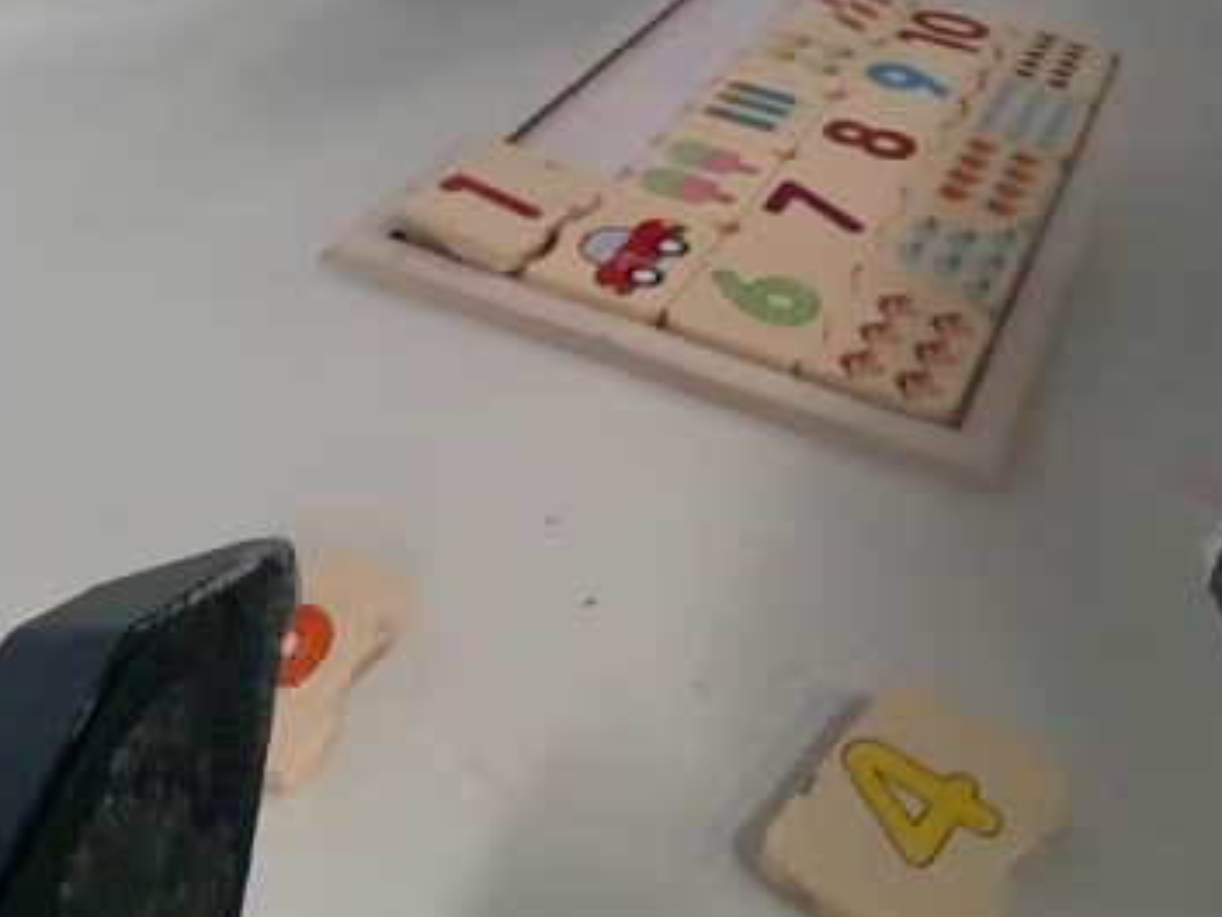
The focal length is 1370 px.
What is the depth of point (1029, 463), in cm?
23.4
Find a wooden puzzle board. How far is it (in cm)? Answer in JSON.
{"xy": [702, 74], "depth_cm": 33.9}
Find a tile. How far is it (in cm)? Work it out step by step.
Pixel: (925, 804)
Opposite edges: (819, 762), (1003, 885)
Size in the image = sqrt((1003 - 819)^2 + (885 - 762)^2) = 221 px
Real size ≈ 2.6 cm
Depth = focal length * real size / size in the image = 1370 * 2.6 / 221 = 16.1 cm
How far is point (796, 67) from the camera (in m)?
0.341
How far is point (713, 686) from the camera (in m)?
0.189
